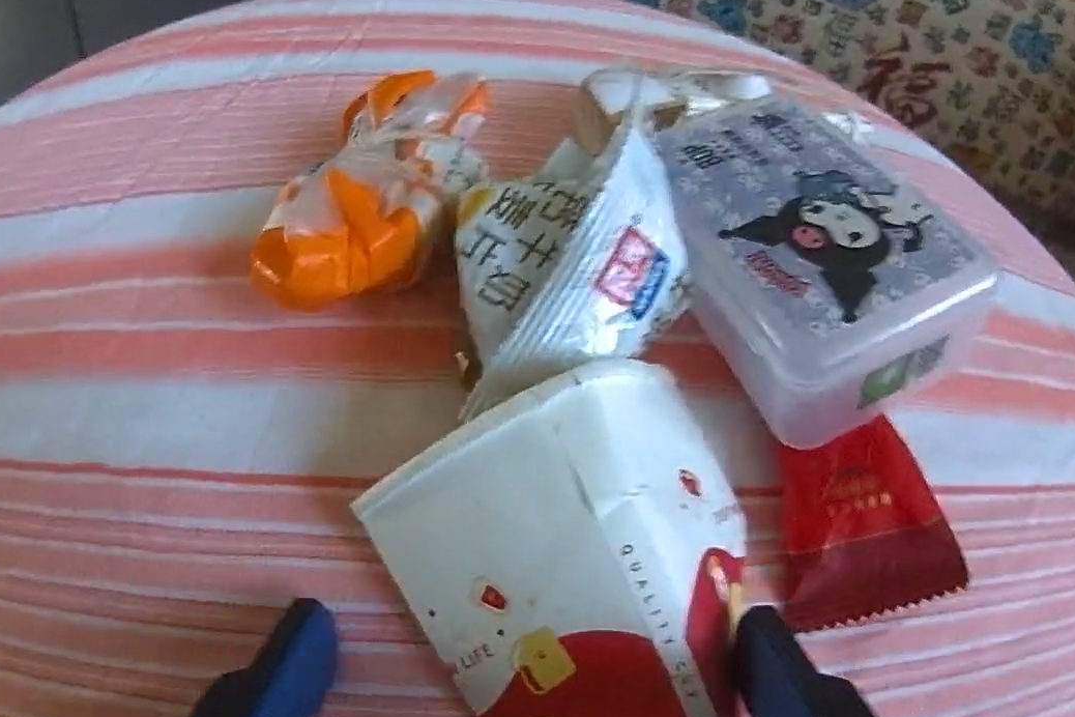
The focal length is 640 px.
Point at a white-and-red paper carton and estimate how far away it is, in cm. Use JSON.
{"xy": [590, 560], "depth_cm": 10.1}
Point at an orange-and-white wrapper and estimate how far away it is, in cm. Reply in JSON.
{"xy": [373, 197], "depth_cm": 13.3}
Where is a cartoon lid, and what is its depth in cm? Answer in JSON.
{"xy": [839, 269], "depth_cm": 10.8}
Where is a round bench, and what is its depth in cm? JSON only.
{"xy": [21, 404], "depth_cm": 12.9}
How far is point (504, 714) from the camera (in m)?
0.104
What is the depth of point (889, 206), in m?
0.113
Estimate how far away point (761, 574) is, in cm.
12.8
